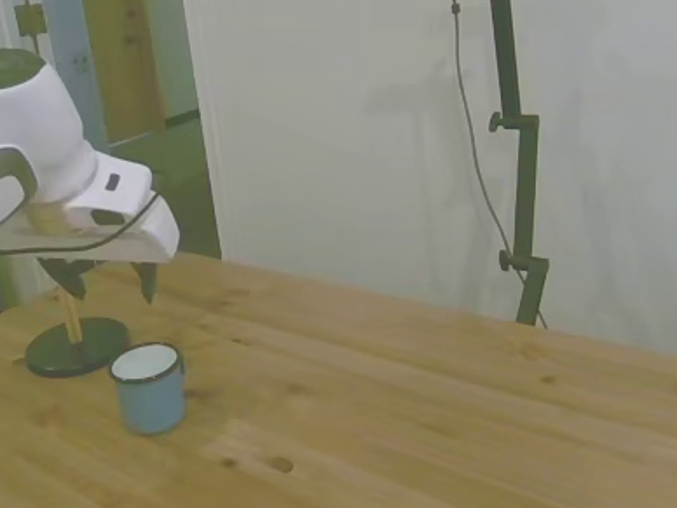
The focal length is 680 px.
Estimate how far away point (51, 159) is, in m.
0.60
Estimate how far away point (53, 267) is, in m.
0.78
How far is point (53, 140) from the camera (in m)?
0.59
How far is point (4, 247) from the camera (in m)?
0.75
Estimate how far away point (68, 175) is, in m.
0.63
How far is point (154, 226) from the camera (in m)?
0.68
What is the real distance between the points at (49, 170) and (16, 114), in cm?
6.8
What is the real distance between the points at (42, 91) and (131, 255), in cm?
22.1
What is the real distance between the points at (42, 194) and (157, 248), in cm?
13.4
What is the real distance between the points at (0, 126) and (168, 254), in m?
0.23
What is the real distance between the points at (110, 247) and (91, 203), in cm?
8.3
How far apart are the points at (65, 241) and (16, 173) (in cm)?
16.6
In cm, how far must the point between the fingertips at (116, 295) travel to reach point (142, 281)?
7.0
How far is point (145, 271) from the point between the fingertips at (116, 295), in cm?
9.1
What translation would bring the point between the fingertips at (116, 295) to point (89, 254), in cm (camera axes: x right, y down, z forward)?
-1.1, -6.1, -8.9
